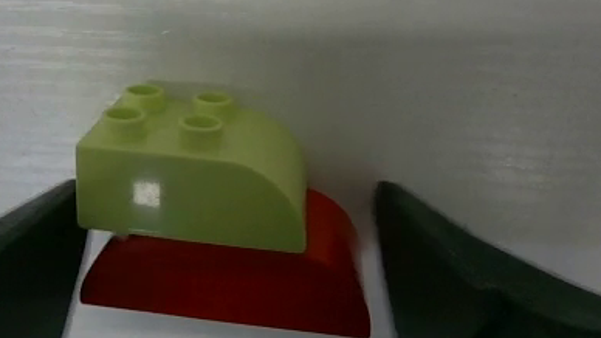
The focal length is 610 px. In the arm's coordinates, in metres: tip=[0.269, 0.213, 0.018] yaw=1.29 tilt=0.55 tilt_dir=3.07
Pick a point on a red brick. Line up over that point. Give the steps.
Red brick: at (225, 286)
Going straight down, the gripper lands at: (229, 197)
Error right in the image ≈ 0.003 m
Error up in the image ≈ -0.007 m
Image right, in the arm's axes = (cos(yaw), sin(yaw)) = (cos(1.29), sin(1.29)) = (0.277, 0.961)
Image up, in the arm's axes = (-sin(yaw), cos(yaw)) = (-0.961, 0.277)
Move = error right × image right + error up × image up = 0.003 × (0.277, 0.961) + (-0.007) × (-0.961, 0.277) = (0.008, 0.001) m
New position = tip + move = (0.269, 0.213) + (0.008, 0.001) = (0.277, 0.214) m
Distance to move = √(0.008² + 0.001²) = 0.008 m
Lined up before the move (within 0.02 m)? 0.008 < 0.02, so yes
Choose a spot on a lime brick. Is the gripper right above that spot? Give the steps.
Lime brick: at (189, 163)
Going straight down, the gripper lands at: (229, 197)
Error right in the image ≈ -0.003 m
Error up in the image ≈ 0.021 m
Image right, in the arm's axes = (cos(yaw), sin(yaw)) = (cos(1.29), sin(1.29)) = (0.277, 0.961)
Image up, in the arm's axes = (-sin(yaw), cos(yaw)) = (-0.961, 0.277)
Move = error right × image right + error up × image up = -0.003 × (0.277, 0.961) + 0.021 × (-0.961, 0.277) = (-0.021, 0.003) m
New position = tip + move = (0.269, 0.213) + (-0.021, 0.003) = (0.248, 0.216) m
Distance to move = √((-0.021)² + 0.003²) = 0.021 m
Lined up (within 0.02 m)? 0.021 ≥ 0.02, so no
